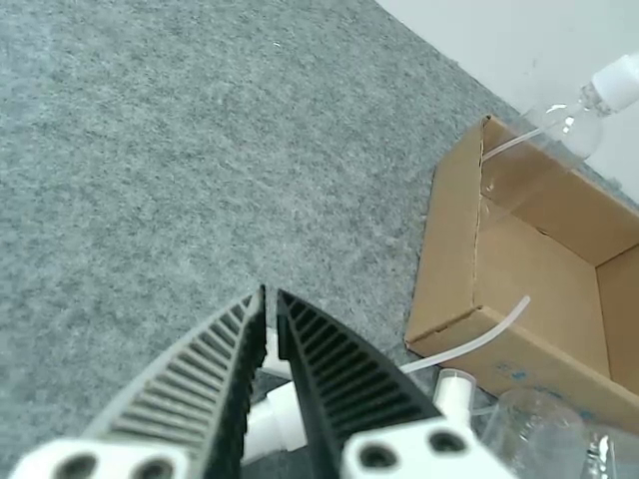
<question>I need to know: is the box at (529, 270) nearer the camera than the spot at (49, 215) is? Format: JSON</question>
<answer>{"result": false}</answer>
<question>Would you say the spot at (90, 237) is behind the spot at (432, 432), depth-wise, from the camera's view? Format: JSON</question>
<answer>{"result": true}</answer>
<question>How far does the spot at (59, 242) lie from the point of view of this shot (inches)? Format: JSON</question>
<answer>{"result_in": 8.8}</answer>
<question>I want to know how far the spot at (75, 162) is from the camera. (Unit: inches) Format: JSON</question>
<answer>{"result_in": 9.7}</answer>
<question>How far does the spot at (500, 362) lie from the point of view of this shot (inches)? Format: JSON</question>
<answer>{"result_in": 10.0}</answer>
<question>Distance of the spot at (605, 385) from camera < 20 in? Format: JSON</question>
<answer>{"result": true}</answer>
